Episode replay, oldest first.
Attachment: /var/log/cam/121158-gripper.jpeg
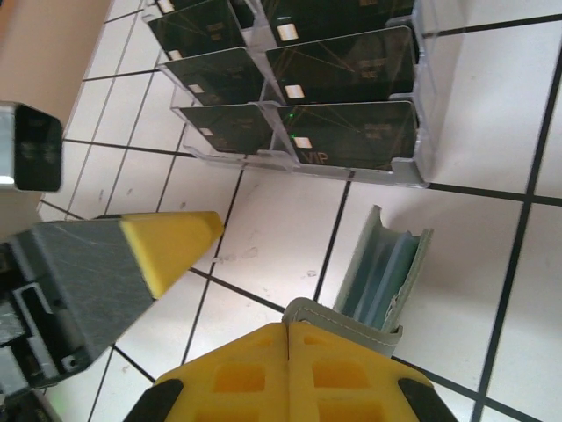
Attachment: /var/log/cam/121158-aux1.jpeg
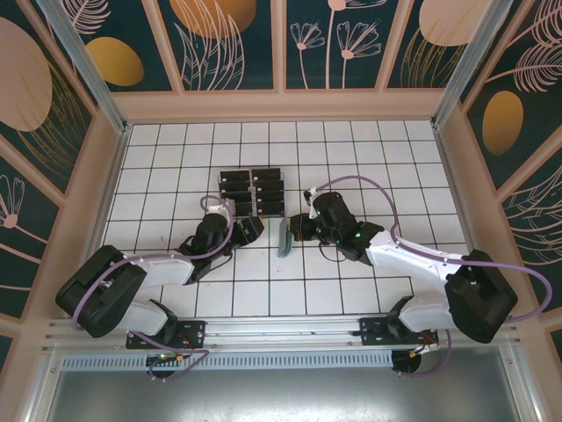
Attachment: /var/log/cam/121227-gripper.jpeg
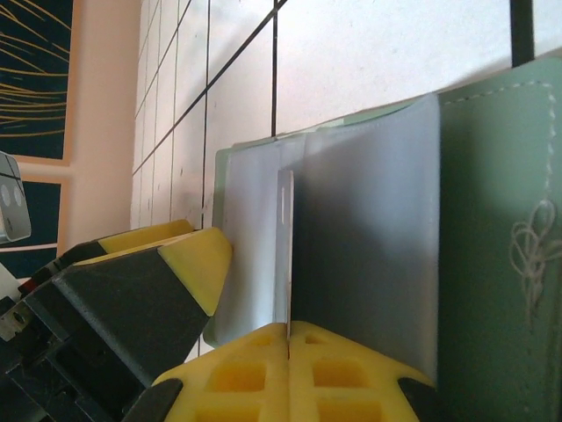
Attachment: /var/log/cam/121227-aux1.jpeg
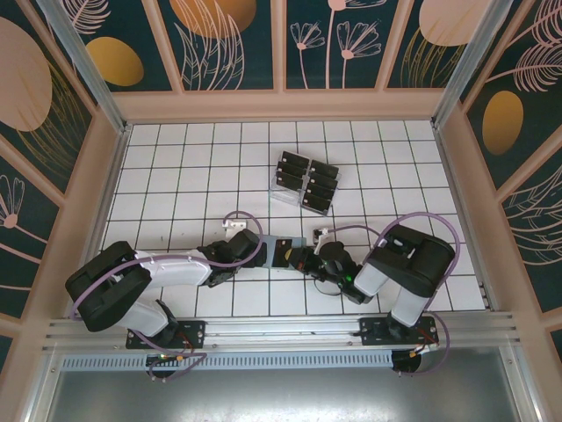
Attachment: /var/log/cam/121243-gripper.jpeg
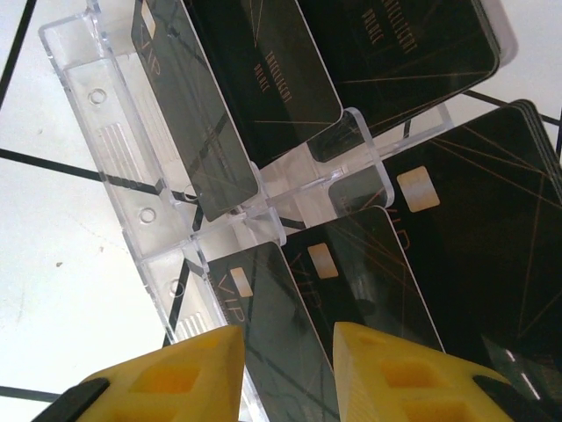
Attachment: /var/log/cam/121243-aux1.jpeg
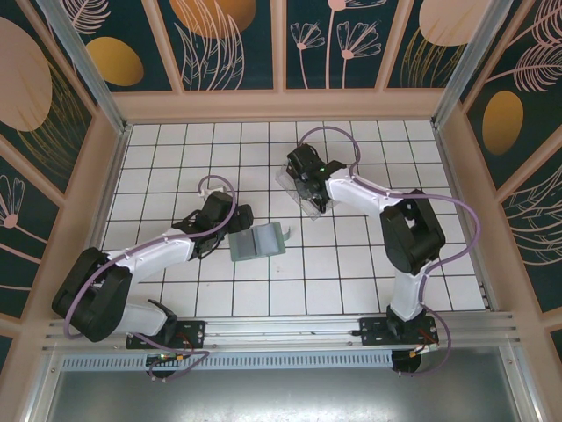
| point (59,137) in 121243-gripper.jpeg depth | 0.160 m |
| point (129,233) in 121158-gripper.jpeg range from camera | 0.138 m |
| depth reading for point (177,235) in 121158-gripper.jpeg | 0.151 m |
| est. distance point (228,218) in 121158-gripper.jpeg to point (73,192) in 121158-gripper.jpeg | 0.307 m |
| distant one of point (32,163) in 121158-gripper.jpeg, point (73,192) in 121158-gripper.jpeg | point (73,192) in 121158-gripper.jpeg |
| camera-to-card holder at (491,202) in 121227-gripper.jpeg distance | 0.067 m |
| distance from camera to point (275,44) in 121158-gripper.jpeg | 0.208 m |
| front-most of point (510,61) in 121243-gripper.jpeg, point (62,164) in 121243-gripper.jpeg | point (62,164) in 121243-gripper.jpeg |
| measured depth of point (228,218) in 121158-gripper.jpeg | 0.289 m |
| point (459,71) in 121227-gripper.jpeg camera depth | 0.076 m |
